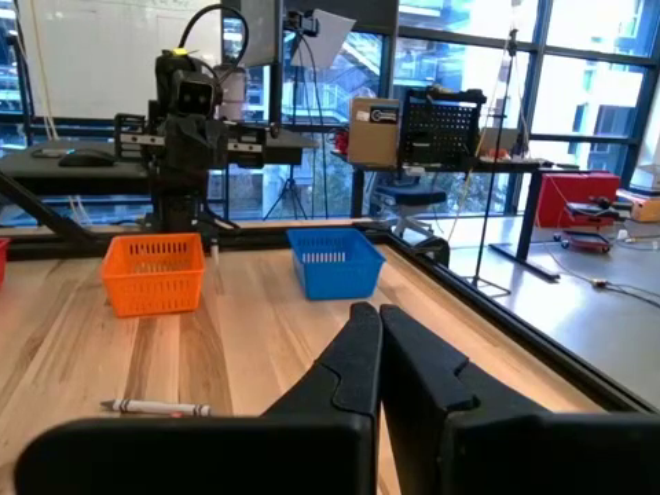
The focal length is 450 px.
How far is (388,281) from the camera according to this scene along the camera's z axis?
0.662 meters

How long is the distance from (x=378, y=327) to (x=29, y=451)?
0.209ft

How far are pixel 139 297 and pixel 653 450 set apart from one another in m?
0.537

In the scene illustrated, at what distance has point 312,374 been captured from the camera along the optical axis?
69 mm

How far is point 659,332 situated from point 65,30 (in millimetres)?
3734

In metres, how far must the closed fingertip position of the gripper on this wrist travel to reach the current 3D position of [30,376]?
0.421

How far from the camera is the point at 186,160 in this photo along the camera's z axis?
0.522m

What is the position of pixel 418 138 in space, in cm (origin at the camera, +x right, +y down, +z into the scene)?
(50.4, -61.9, 250.0)

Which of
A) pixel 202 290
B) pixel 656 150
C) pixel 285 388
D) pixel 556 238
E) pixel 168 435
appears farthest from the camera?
pixel 656 150

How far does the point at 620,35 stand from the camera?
14.167 ft

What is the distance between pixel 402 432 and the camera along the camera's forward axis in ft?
0.265

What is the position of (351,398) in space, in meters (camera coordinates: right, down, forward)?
(0.003, 0.021, 0.061)

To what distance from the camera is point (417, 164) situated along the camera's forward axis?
257.4 cm

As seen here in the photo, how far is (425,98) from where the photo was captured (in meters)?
2.408

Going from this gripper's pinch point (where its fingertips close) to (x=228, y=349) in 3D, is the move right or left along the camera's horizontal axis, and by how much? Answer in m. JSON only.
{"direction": "left", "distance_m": 0.118}

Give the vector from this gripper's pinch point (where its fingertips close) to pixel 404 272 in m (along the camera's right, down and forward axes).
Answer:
(0.105, 0.021, 0.588)

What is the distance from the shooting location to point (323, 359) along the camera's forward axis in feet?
0.244

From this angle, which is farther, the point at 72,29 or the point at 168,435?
the point at 72,29

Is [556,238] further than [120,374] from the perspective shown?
Yes

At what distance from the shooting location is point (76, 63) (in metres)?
2.474

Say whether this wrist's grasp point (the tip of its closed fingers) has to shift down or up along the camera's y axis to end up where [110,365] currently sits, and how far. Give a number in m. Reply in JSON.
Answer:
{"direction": "down", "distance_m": 0.094}

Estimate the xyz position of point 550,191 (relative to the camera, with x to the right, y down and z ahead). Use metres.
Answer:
(2.040, -0.515, 4.030)

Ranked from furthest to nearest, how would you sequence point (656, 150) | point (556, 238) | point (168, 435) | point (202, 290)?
point (656, 150), point (556, 238), point (202, 290), point (168, 435)

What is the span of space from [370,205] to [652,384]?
2126mm

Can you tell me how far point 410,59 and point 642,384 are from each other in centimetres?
299.7

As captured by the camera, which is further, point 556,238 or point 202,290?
point 556,238

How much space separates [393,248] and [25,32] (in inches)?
102.62
